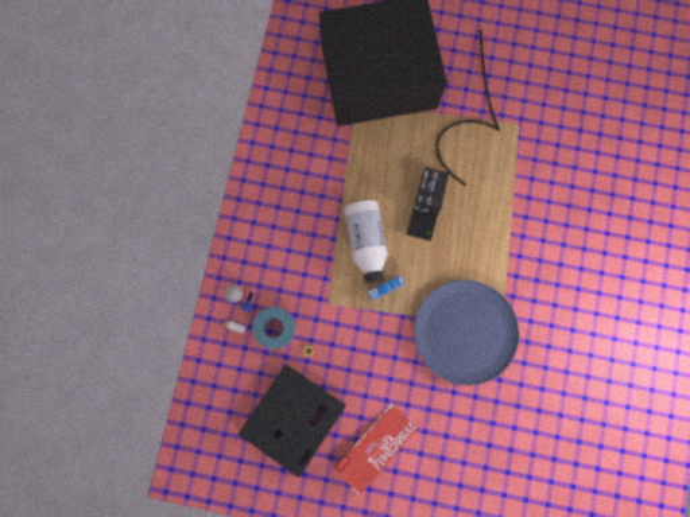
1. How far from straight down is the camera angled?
10 deg
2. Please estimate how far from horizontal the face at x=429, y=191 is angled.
18 deg
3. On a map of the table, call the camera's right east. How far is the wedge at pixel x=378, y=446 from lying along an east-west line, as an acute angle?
47 deg
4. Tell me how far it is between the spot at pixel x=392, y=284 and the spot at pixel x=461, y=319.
12.3 cm
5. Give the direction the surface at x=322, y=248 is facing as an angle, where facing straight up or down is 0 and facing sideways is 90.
0 deg
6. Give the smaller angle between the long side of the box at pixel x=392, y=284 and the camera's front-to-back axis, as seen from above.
65 deg
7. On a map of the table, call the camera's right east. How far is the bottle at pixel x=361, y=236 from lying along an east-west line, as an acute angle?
80 deg
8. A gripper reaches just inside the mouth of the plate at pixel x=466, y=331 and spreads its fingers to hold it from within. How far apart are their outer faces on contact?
16.1 cm
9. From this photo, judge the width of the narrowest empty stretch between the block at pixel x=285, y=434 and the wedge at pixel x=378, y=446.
3.5 cm
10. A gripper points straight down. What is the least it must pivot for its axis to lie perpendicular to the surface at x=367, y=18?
0 deg
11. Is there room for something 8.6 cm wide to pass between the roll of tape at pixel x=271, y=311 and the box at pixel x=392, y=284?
Yes
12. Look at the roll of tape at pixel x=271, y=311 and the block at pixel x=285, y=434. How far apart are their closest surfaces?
2.6 cm
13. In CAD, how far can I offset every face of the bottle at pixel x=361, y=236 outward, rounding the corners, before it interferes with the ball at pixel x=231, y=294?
18.2 cm
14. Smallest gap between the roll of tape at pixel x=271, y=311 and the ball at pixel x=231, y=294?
3.8 cm
